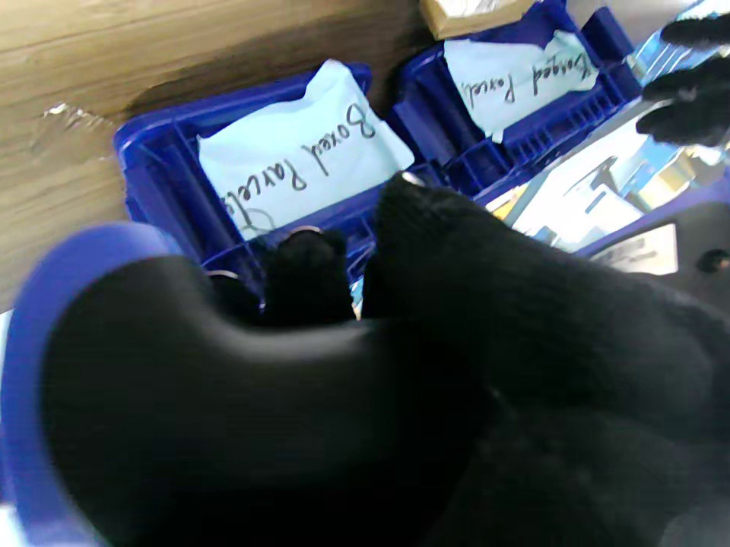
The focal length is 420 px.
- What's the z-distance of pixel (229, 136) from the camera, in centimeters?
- 27.6cm.
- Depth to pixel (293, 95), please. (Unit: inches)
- 11.5in.
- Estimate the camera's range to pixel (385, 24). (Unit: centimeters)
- 31.3cm.
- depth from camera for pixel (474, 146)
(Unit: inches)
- 14.0in.
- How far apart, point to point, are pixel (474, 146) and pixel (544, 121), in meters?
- 0.069m.
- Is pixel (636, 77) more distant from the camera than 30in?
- No.
